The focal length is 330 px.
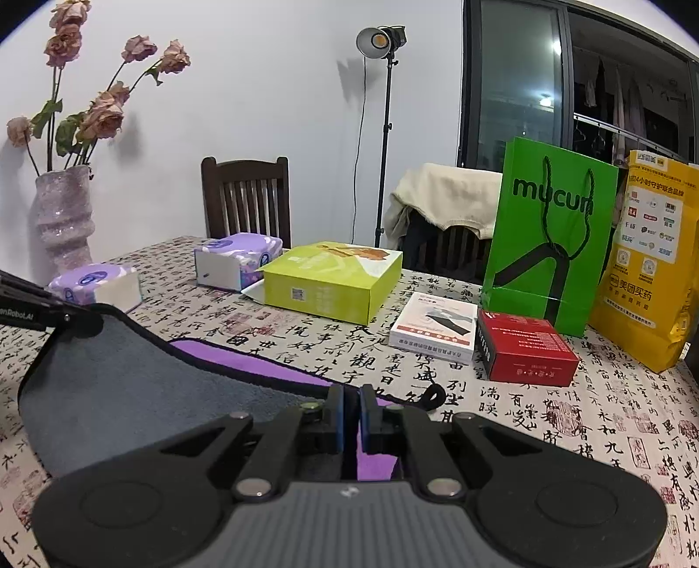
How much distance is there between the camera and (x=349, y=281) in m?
0.402

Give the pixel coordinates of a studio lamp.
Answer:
(380, 42)

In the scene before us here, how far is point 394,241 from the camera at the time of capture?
1310 mm

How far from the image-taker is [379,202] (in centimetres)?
166.1

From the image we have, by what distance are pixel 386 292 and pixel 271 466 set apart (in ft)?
1.402

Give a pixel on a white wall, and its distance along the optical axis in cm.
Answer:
(271, 88), 97.9 cm

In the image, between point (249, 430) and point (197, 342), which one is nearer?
point (249, 430)

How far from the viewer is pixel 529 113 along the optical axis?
1420 millimetres

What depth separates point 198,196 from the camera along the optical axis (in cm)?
86.3

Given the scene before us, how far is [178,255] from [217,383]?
23.60 inches

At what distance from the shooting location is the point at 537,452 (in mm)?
63

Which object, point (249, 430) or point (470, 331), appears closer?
point (249, 430)

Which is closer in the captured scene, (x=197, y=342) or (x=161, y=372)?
(x=161, y=372)

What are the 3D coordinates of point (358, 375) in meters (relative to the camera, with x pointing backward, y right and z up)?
(-0.315, 0.007, -0.059)

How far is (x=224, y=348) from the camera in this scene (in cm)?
33.5

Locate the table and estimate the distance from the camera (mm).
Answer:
[545,414], 261 mm

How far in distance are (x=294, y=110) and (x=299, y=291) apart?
111.4 centimetres

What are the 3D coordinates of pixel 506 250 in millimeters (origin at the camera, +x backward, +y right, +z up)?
(-415, 219, 91)

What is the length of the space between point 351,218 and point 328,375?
1.590 meters

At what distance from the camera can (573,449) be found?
0.217 m
